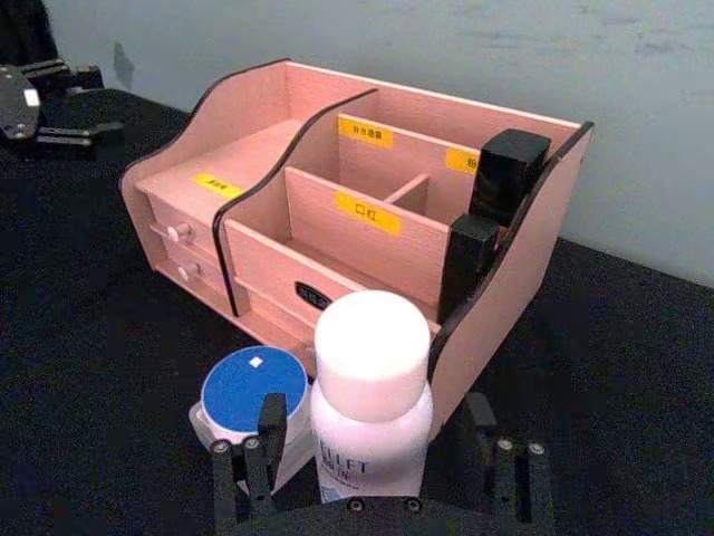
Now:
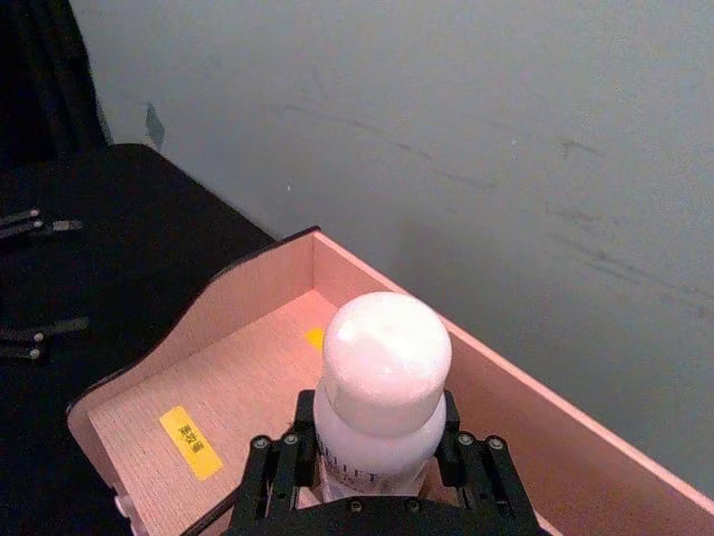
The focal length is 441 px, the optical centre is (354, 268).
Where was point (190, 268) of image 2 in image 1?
hidden
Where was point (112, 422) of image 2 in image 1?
[155, 184]
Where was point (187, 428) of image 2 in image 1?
[213, 181]
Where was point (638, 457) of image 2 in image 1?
[522, 113]
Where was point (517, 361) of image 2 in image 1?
hidden
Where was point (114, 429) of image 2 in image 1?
[158, 186]
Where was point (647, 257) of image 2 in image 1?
[523, 23]
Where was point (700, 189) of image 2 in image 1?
out of view
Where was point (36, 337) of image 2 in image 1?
[84, 133]
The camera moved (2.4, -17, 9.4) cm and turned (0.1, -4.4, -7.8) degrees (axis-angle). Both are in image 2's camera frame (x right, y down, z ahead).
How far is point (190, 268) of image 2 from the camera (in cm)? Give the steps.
In image 1: hidden, so can't triangulate
Depth by eye ≈ 48.9 cm
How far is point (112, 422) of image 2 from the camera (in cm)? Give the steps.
In image 1: (155, 184)
Lens distortion: small
With the camera's turn undone = (155, 184) rotated by (-0.1, 4.4, 7.8) degrees = (207, 164)
Disparity in y = 164 - 422 = -258 px
Pixels from centre = 164 - 268 = -104 px
Depth = (focal length × move down - pixels from centre × move ahead) / disparity = (441 × (-17) - (-104) × 9.4) / (-258) = (-7497 - (-977.6)) / (-258) = -6519.4 / (-258) = 25.3 cm
